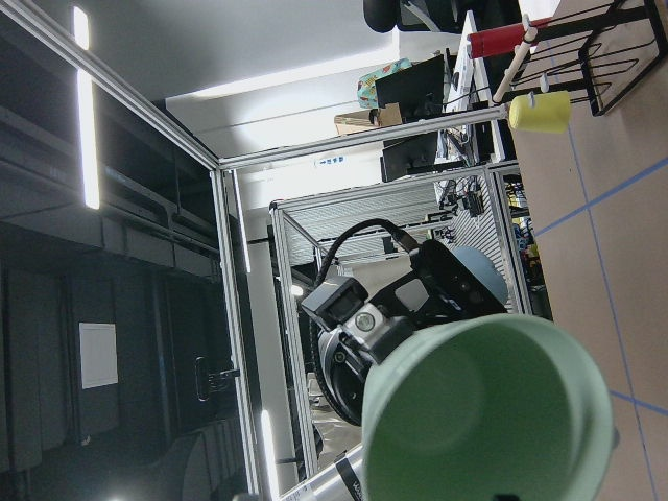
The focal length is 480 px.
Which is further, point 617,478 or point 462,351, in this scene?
point 617,478

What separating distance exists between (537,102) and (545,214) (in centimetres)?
52.1

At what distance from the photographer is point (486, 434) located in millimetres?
245

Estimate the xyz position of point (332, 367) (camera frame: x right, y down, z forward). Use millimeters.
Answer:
(-1, 76, 305)

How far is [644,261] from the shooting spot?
815mm

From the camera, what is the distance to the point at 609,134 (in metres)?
0.86

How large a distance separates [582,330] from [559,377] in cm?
106.8

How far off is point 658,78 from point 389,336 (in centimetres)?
70.8

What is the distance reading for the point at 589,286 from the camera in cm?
106.6

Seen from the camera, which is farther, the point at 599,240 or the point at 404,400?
the point at 599,240

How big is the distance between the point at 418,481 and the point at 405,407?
0.125 ft

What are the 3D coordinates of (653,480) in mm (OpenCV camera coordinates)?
(607, 441, 908)

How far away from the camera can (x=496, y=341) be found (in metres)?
0.23

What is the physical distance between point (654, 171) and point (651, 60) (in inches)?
6.48

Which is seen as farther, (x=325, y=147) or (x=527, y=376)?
(x=325, y=147)

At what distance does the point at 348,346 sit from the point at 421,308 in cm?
11.5

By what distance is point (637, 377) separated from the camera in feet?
3.00

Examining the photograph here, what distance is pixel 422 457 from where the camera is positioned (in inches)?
9.64

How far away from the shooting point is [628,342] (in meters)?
0.93

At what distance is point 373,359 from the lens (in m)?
0.22

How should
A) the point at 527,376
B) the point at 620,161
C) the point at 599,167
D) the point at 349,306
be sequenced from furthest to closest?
1. the point at 599,167
2. the point at 620,161
3. the point at 349,306
4. the point at 527,376

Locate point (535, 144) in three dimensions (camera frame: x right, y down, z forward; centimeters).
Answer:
(52.3, -27.0, 124.7)

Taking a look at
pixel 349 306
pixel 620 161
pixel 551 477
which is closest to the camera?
pixel 551 477
